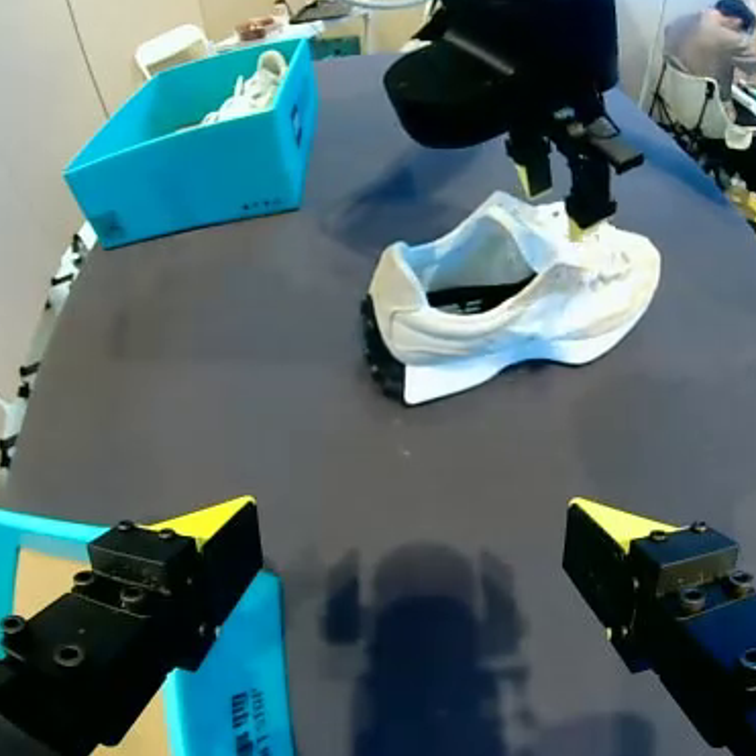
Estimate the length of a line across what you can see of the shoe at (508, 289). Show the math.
Real span ≈ 13.0 cm
Edge pixels: (487, 201), (526, 359)
Span in the image = sqrt((526 - 487)^2 + (359 - 201)^2) = 163 px
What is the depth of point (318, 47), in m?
1.775
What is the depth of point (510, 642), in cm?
23.5
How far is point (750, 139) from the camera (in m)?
1.480
